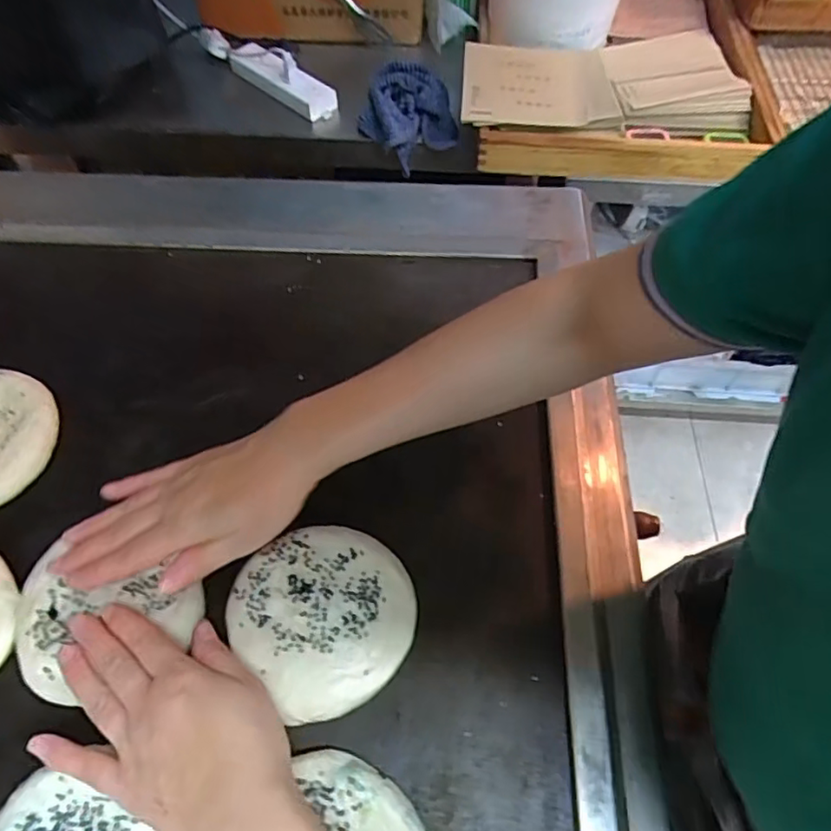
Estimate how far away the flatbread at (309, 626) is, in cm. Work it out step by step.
Edge pixels: (248, 667), (400, 559)
Physical size ~ 12.6 cm
Size in pixels = sqrt((400 - 248)**2 + (667 - 559)**2) = 186 px
Focal length ~ 590 px
Distance from the camera = focal length * physical size / size in pixels = 590 * 12.6 / 186 = 40.0 cm
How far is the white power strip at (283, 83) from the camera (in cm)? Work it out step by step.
Edge pixels: (231, 49), (333, 115)
Physical size ~ 19.3 cm
Size in pixels = sqrt((333 - 231)**2 + (115 - 49)**2) = 121 px
Distance from the camera = focal length * physical size / size in pixels = 590 * 19.3 / 121 = 94.1 cm
